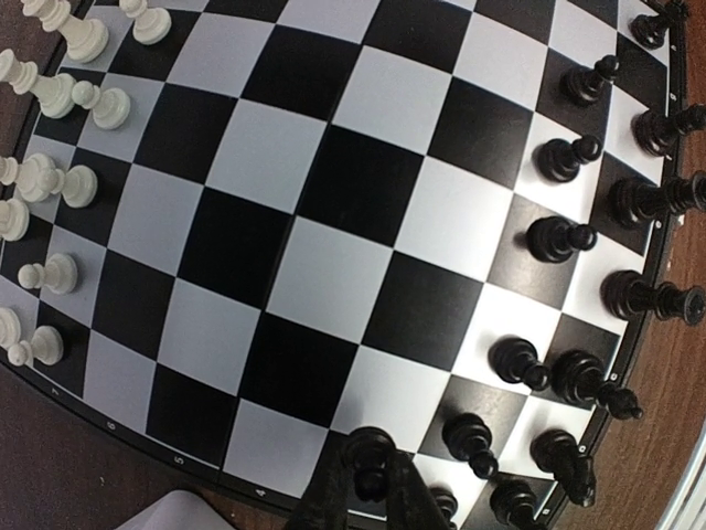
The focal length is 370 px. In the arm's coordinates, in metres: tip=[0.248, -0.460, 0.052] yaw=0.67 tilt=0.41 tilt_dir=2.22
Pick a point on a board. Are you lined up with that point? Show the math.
Board: pixel (305, 262)
Going straight down, the gripper lands at: (366, 468)
Error right in the picture ≈ -0.019 m
Error up in the picture ≈ 0.056 m
Picture right, in the arm's axes = (cos(yaw), sin(yaw)) = (cos(0.67), sin(0.67)) = (0.784, 0.621)
Picture up, in the arm's axes = (-sin(yaw), cos(yaw)) = (-0.621, 0.784)
Move = error right × picture right + error up × picture up = -0.019 × (0.784, 0.621) + 0.056 × (-0.621, 0.784) = (-0.050, 0.032) m
New position = tip + move = (0.248, -0.460) + (-0.050, 0.032) = (0.198, -0.428) m
Length of the move = √((-0.050)² + 0.032²) = 0.059 m
Lined up (within 0.02 m)? 0.059 ≥ 0.02, so no
